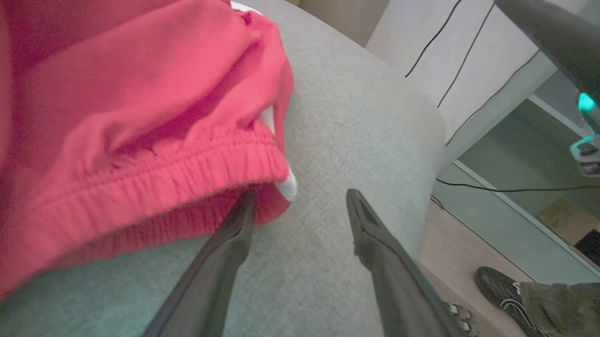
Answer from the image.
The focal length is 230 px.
Which of these two is further from the camera: the point at <330, 57>, the point at <286, 260>? Use a full sentence.
When the point at <330, 57> and the point at <286, 260> are compared by camera distance, the farther is the point at <330, 57>.
Which of these two is further from the camera: the point at <323, 127>, the point at <295, 285>? Use a full sentence.
When the point at <323, 127> and the point at <295, 285> are compared by camera distance, the farther is the point at <323, 127>.
Which of these two is further from the camera: the point at <264, 300>, the point at <324, 255>? Use a full sentence.
When the point at <264, 300> and the point at <324, 255> are compared by camera distance, the farther is the point at <324, 255>.
